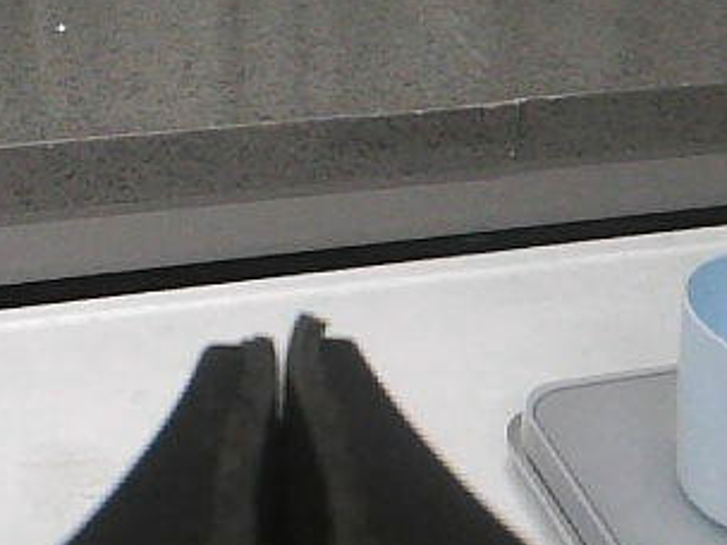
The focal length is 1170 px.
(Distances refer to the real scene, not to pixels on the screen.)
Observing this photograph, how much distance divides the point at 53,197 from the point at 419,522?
0.520 metres

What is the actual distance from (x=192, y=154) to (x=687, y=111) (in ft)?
0.901

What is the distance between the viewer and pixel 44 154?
0.563 metres

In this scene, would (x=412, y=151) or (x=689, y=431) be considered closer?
(x=689, y=431)

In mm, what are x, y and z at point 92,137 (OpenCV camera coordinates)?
(-133, -66, 566)

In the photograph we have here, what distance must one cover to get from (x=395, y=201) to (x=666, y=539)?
0.850 ft

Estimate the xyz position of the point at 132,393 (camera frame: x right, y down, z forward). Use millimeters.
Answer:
(-109, 57, 556)

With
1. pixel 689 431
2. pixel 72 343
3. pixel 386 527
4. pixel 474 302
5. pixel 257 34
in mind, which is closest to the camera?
pixel 386 527

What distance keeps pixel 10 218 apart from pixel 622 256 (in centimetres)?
33.8

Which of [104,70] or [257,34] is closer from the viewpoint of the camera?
[104,70]

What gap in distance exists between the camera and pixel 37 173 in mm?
568

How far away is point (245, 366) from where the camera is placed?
4.63 inches

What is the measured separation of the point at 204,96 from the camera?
60.9cm

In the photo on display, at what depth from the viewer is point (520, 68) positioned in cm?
65.9

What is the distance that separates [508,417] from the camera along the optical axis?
0.555 metres

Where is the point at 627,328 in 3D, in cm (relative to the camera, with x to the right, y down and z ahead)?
(13.4, 2.8, 61.9)

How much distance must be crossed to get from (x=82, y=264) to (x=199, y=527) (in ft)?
1.789

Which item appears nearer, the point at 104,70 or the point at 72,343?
the point at 72,343

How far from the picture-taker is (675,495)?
46.1 centimetres

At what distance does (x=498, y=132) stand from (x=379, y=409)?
535 mm

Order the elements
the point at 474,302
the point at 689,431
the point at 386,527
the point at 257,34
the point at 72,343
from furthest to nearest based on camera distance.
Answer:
1. the point at 257,34
2. the point at 474,302
3. the point at 72,343
4. the point at 689,431
5. the point at 386,527

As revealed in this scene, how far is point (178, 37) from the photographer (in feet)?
2.235

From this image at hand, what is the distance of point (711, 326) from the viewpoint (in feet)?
1.445
